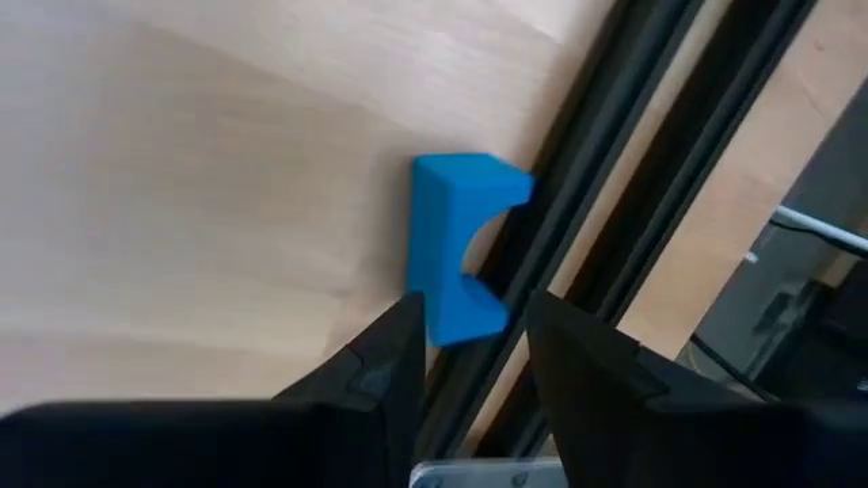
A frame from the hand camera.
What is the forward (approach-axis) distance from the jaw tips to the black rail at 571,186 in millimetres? 76
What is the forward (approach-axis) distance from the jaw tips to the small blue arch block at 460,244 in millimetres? 44
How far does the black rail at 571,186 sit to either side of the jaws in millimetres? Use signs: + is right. +44
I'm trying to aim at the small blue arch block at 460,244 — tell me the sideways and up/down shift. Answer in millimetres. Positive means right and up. [-2, +4]
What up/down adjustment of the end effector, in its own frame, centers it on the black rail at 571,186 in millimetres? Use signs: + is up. +16
